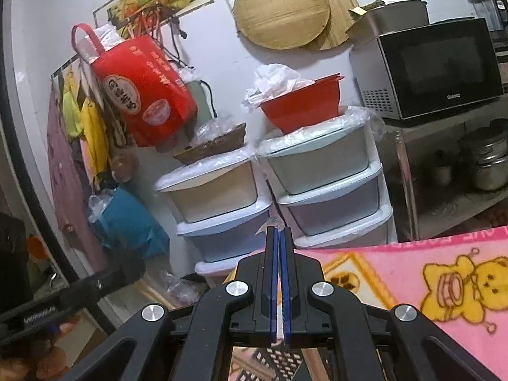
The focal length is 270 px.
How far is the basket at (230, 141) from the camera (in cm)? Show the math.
Actual span ≈ 23.1 cm
Opposite edges: (180, 162), (245, 133)
Span in pixels = √((245 − 180)² + (162 − 133)²) = 71 px
Distance = focal length × actual span / span in pixels = 270 × 23.1 / 71 = 87.8 cm
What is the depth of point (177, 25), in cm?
96.5
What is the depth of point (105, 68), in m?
0.703
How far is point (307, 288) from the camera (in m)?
0.073
